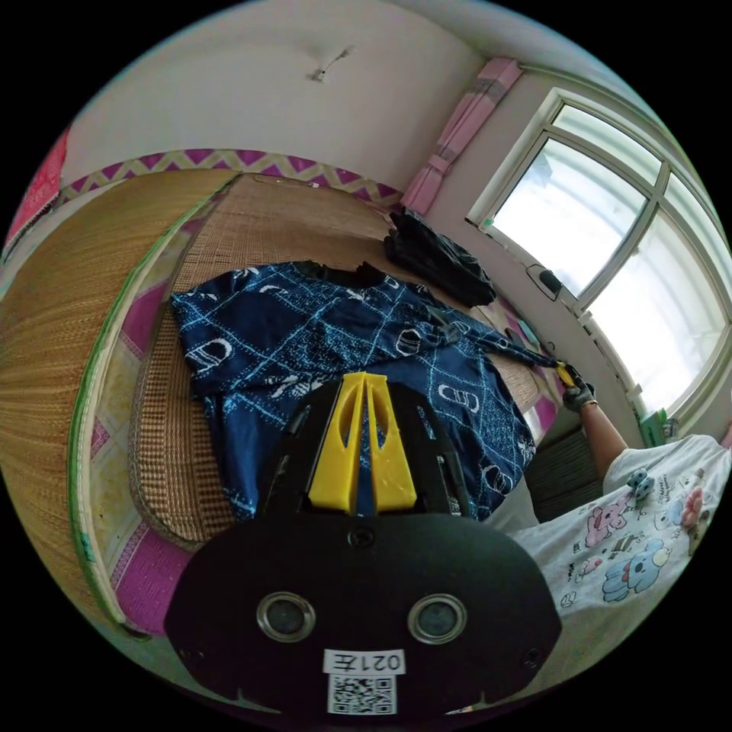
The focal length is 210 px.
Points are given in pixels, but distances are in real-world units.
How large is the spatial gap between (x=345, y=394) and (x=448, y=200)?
2408 mm

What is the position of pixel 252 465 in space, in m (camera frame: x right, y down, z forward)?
(-0.131, 0.106, 0.209)

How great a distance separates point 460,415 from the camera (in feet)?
1.24

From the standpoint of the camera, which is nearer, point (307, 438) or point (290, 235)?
point (307, 438)

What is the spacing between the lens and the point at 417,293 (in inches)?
25.80

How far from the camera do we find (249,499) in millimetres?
182

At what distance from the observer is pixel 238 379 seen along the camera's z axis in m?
0.26

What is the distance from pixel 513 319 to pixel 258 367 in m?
1.44

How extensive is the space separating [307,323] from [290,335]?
4.8cm

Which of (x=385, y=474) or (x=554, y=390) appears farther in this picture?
(x=554, y=390)

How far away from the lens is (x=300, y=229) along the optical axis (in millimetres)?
667

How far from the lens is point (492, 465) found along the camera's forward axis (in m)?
0.36

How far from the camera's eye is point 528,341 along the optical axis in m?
1.06

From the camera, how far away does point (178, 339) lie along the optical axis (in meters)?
0.26

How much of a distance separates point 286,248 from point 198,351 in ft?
1.41

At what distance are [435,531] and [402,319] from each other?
0.52 meters

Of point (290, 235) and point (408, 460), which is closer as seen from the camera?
point (408, 460)

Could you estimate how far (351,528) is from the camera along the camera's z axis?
0.05 metres

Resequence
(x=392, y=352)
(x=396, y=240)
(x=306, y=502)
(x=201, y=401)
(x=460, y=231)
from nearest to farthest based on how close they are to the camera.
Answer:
(x=306, y=502), (x=201, y=401), (x=392, y=352), (x=396, y=240), (x=460, y=231)

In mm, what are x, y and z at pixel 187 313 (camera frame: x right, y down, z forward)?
(-297, -97, 270)

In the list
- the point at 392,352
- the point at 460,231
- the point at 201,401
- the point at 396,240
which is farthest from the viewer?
the point at 460,231

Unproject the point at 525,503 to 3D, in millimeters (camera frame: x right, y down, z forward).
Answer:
(555, 464, 548)

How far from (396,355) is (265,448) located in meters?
0.29
